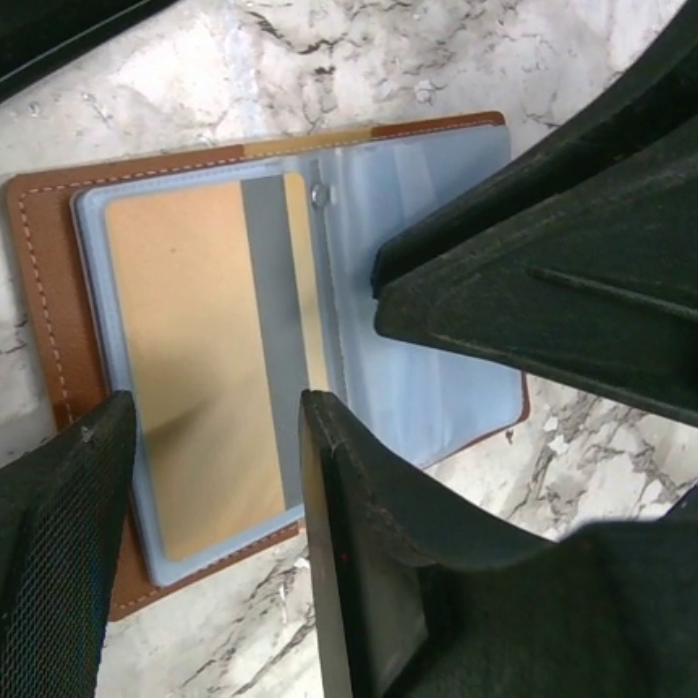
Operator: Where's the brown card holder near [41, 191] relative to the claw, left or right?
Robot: left
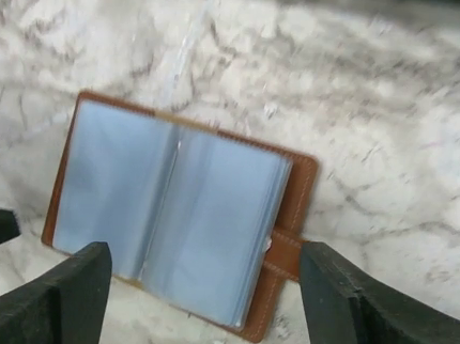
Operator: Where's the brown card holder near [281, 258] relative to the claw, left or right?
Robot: right
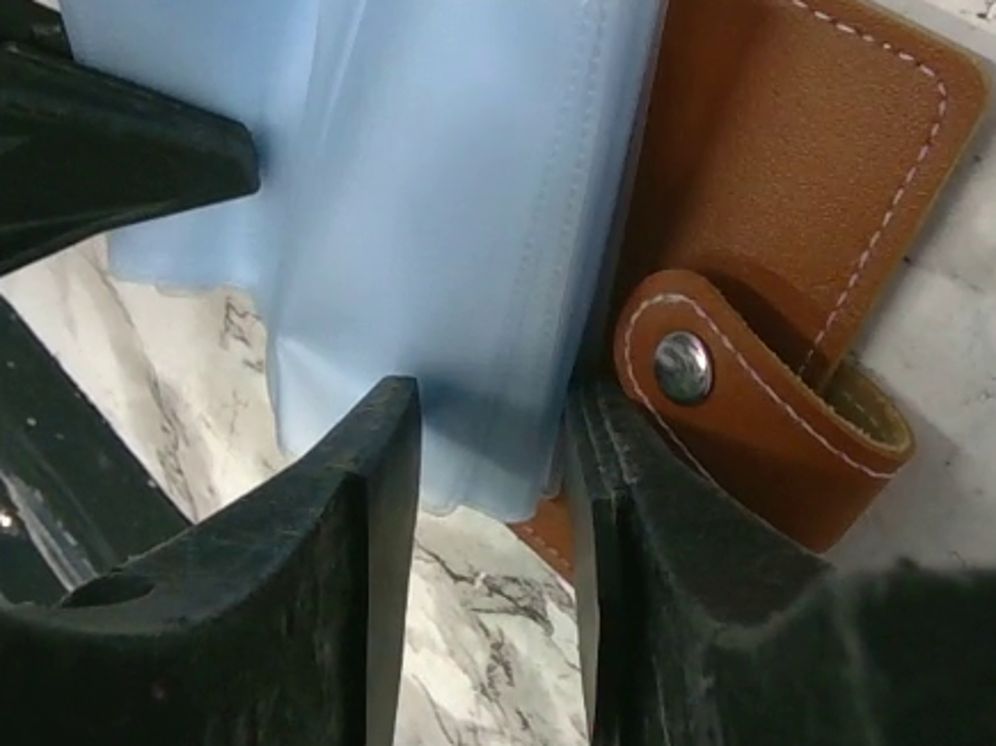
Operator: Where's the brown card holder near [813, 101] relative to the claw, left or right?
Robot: right
